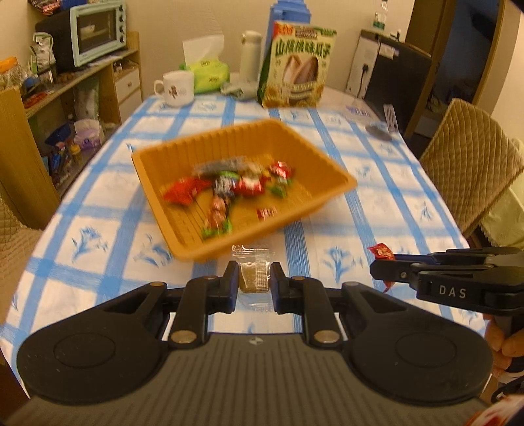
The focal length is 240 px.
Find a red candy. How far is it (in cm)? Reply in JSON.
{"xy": [184, 190], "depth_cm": 33.8}
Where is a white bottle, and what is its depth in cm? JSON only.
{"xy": [252, 39], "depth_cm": 66.1}
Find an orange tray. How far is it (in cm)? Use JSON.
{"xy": [266, 141], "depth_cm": 44.7}
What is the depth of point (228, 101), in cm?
63.6
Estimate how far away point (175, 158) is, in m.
0.365
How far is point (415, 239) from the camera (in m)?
0.357
